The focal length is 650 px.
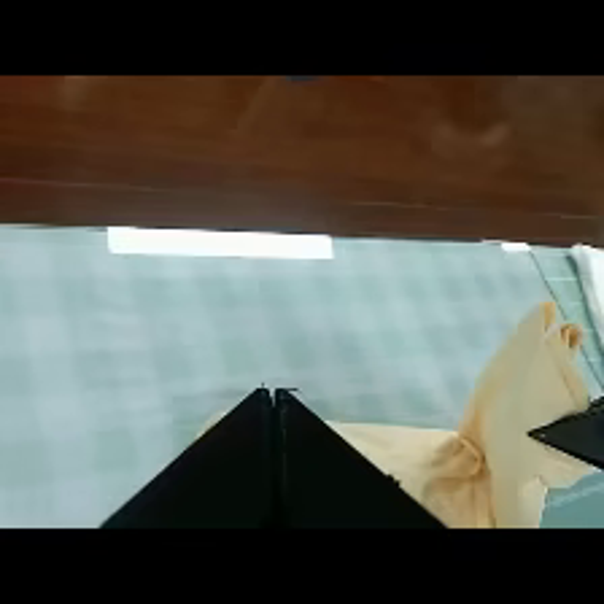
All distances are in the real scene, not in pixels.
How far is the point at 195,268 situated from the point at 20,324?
20.0cm

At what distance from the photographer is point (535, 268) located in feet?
3.48

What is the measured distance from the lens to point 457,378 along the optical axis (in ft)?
2.74

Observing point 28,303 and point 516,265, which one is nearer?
point 28,303

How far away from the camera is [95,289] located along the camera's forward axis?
0.64 metres

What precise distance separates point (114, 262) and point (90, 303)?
57 millimetres

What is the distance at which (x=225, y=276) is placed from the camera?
2.386 ft

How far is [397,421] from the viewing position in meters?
0.75

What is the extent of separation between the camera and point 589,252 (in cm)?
114.5

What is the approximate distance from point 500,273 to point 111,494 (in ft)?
2.27

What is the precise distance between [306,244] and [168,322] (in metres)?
0.23

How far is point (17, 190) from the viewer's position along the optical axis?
64.5cm

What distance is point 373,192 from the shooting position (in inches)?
36.97

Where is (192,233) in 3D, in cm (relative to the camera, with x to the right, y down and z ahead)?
(-10.1, -9.0, 73.4)

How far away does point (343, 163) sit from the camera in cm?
93.6

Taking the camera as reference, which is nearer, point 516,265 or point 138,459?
point 138,459

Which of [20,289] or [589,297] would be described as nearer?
[20,289]

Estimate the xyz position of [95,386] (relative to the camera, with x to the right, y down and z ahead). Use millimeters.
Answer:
(-170, 68, 592)

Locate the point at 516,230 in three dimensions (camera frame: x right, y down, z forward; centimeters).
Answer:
(39.4, -13.8, 108.7)

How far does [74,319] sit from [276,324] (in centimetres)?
22.5

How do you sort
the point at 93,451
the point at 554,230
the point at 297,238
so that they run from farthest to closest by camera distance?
the point at 554,230 → the point at 297,238 → the point at 93,451

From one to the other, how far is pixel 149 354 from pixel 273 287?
0.605 feet

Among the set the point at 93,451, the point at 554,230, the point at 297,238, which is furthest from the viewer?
the point at 554,230
